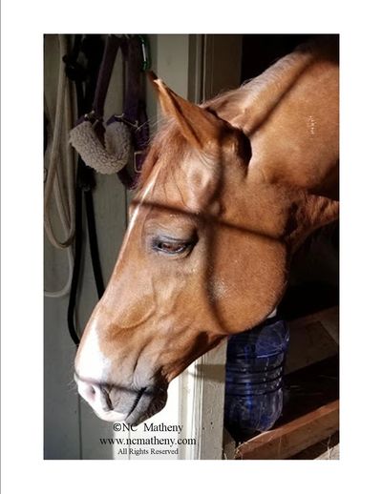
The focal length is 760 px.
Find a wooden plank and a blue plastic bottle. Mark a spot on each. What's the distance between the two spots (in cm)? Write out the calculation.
Wooden plank: pixel (292, 435), depth ~ 190.8 cm
Blue plastic bottle: pixel (255, 379), depth ~ 188.8 cm
Difference in the image plane ~ 17.4 cm
Depth difference = 190.8 - 188.8 = 2.0 cm
Straight-line distance = sqrt(difference in the image plane**2 + depth difference**2) = sqrt(17.4**2 + 2.0**2) = 17.5 cm
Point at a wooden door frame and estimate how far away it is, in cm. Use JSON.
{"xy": [213, 363], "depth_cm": 170.2}
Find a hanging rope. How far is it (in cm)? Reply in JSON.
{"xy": [61, 173], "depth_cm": 157.6}
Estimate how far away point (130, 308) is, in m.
1.26
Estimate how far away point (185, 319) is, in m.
1.27
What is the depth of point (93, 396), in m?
1.28
